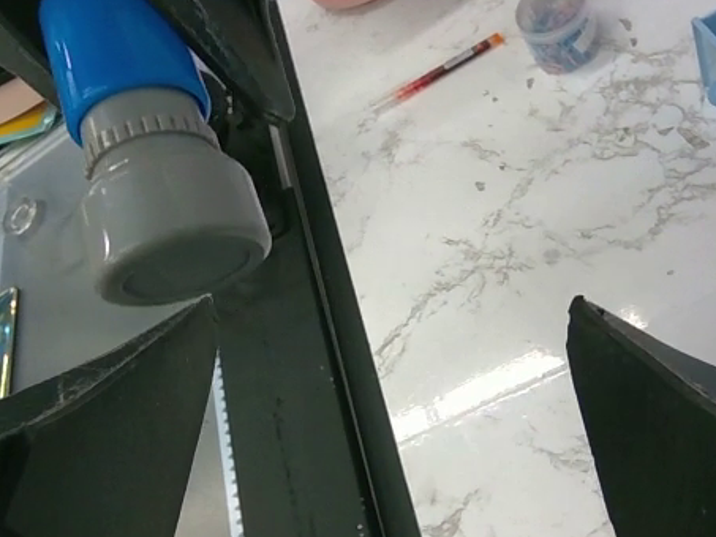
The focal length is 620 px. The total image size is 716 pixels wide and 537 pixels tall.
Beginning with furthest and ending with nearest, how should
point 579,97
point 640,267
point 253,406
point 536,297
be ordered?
point 253,406
point 579,97
point 536,297
point 640,267

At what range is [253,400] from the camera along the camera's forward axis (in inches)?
22.29

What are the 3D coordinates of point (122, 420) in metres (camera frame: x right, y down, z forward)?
(-0.038, 0.024, 0.103)

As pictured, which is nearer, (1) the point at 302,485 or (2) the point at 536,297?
(2) the point at 536,297

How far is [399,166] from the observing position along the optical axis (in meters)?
0.572

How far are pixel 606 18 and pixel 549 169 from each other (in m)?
0.149

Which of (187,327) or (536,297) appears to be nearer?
(187,327)

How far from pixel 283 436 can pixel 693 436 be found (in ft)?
1.569

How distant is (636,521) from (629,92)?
44.3 centimetres

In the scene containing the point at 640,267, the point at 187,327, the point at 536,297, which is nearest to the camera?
the point at 187,327

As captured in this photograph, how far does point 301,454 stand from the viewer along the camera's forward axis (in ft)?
1.713

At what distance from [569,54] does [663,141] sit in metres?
0.108

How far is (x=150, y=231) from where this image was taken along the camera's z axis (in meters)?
0.102

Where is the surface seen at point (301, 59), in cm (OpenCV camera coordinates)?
(-6.5, -24.0, 70.1)

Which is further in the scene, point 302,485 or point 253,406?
point 253,406

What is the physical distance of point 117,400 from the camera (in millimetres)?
101

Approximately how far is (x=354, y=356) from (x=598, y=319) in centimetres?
41.6

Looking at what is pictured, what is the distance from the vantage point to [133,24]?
11.9cm

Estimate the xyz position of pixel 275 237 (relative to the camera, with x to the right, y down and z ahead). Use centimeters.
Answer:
(-8.0, -3.1, 61.8)

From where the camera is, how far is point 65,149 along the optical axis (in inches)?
35.47

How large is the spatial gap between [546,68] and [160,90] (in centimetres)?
47.1

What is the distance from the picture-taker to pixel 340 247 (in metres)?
0.581

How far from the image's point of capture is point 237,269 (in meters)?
0.122
